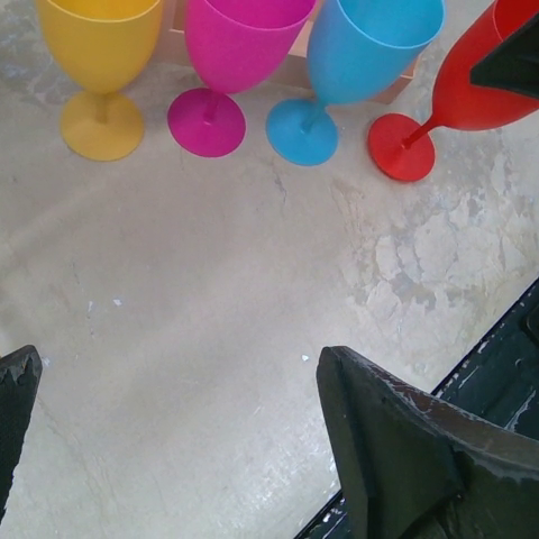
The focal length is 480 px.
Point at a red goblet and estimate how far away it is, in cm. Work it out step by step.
Position in the image: (473, 107)
Edges: (443, 64), (504, 124)
Span in the image = √((504 - 443)² + (124 - 64)²) = 86 px
Actual span ≈ 6.6 cm
Distance from the camera = focal length · actual span / span in the image = 480 · 6.6 / 86 = 36.8 cm
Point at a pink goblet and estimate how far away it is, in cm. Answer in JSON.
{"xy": [240, 30], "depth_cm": 29.6}
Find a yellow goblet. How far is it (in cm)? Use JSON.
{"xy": [99, 33], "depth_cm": 28.0}
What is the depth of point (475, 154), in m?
0.516
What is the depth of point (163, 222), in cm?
42.3
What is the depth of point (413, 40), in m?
0.352
